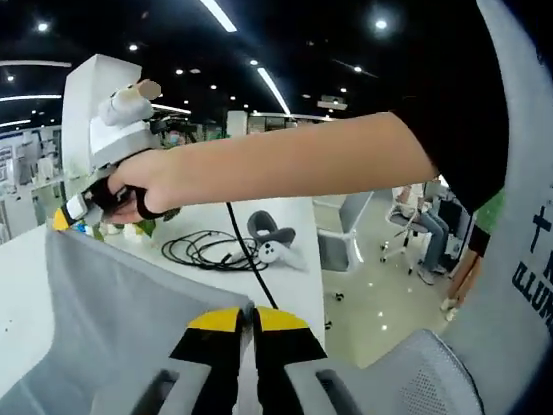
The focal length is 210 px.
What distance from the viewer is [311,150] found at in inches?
5.94

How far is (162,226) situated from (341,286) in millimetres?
1598

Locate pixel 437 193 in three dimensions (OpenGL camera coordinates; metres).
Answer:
(4.262, 0.389, -4.377)

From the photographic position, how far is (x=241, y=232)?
754 millimetres

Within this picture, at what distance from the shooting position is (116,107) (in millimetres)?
143

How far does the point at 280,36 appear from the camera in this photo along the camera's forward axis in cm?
258.7

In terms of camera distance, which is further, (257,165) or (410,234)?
(410,234)

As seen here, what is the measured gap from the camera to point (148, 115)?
17.6 cm

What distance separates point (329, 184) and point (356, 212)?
0.988 meters

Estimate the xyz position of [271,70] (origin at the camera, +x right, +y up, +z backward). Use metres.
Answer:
(-0.042, 2.856, -3.761)

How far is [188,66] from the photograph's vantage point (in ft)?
10.492

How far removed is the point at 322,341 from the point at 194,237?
0.525m

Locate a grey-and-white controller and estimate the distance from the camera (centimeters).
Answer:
(272, 246), 56.4 centimeters

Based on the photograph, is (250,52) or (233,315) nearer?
(233,315)

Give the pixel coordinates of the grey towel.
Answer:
(114, 318)

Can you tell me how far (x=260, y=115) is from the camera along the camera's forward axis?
18.763 feet

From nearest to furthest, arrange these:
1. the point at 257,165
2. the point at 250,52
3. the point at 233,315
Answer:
the point at 233,315, the point at 257,165, the point at 250,52

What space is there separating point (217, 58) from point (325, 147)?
13.632 feet

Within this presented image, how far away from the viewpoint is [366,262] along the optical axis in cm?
220.0
